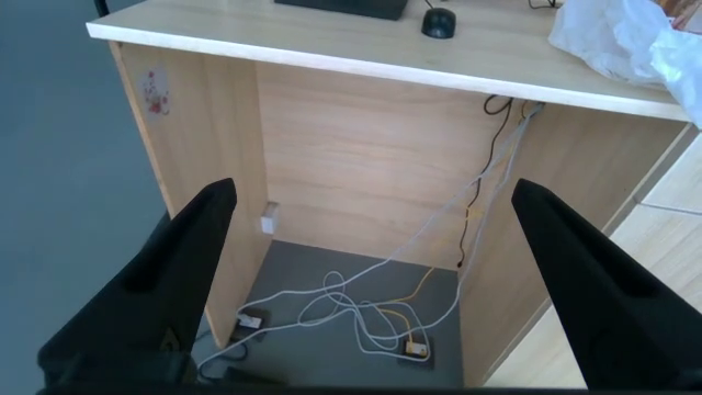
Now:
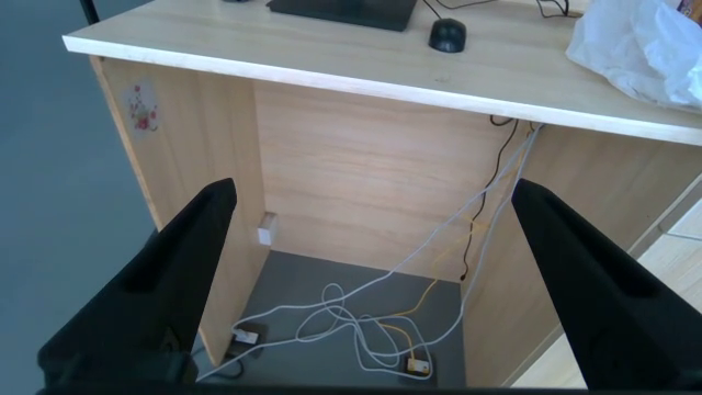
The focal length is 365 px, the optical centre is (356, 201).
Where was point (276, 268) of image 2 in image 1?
[279, 256]
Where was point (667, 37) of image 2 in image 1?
[633, 20]
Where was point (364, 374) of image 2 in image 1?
[364, 356]
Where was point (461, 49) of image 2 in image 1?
[451, 36]
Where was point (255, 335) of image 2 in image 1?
[258, 320]
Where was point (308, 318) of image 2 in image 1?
[310, 304]
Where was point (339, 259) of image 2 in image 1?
[339, 248]
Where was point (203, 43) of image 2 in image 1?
[214, 29]
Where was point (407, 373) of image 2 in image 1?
[405, 355]
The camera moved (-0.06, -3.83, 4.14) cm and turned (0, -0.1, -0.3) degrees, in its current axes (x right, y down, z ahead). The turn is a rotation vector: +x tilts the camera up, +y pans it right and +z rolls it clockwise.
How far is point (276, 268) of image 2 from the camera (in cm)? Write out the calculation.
Match in image 1: (279, 256)
Lens distortion: small
With the camera's turn undone = (279, 256) rotated by (0, 0.1, 0.3) degrees = (279, 256)
Parallax in y = 256 - 268 = -12 px
Pixels from centre = 256 - 201 = 55 px
Depth = (focal length × move down - pixels from centre × move ahead) / parallax = (365 × (-3.83) - 55 × 4.14) / (-12) = (-1397.95 - 227.7) / (-12) = -1625.65 / (-12) = 135.5 cm
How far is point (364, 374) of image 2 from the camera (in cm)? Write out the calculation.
Match in image 1: (364, 356)
Lens distortion: small
With the camera's turn undone = (364, 356) rotated by (0, 0.1, 0.3) degrees = (364, 356)
Parallax in y = 356 - 374 = -18 px
Pixels from centre = 356 - 201 = 155 px
Depth = (focal length × move down - pixels from centre × move ahead) / parallax = (365 × (-3.83) - 155 × 4.14) / (-18) = (-1397.95 - 641.7) / (-18) = -2039.65 / (-18) = 113.3 cm
